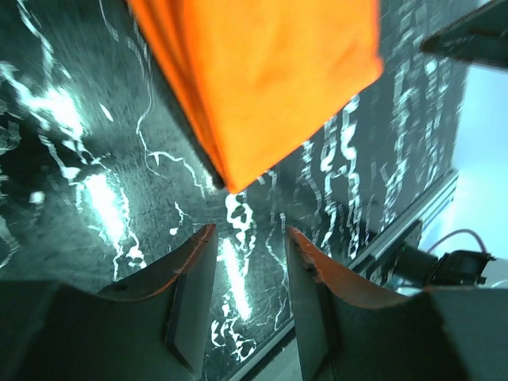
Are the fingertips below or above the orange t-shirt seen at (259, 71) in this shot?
Below.
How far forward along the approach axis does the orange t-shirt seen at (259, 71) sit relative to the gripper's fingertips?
About 11cm.
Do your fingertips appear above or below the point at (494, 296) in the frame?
Above.
